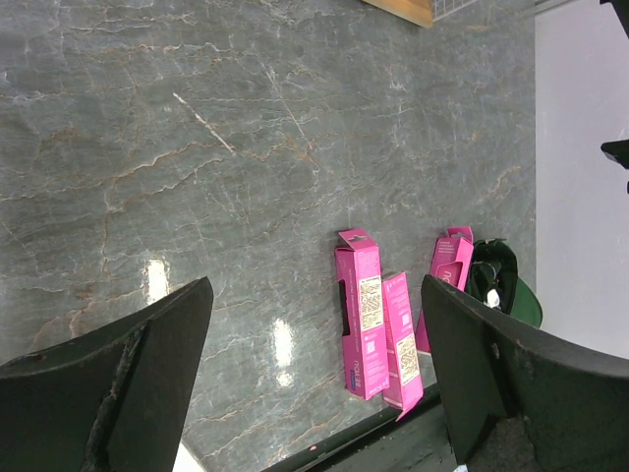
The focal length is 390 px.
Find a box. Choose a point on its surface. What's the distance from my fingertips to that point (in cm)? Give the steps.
Where the fingertips would meet: pixel (315, 285), depth ≈ 14.9 cm
Box: pixel (359, 255), depth ≈ 39.2 cm
Ahead = object depth - fingertip depth = 39.2 - 14.9 = 24.3 cm
Right of the fingertips ≈ 4.1 cm
Down from the fingertips ≈ -0.1 cm
Distance = √(ahead² + right² + down²) = √(24.3² + 4.1² + (-0.1)²) = 24.6 cm
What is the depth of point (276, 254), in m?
0.364
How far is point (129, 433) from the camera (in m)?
0.085
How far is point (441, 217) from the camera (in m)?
0.553
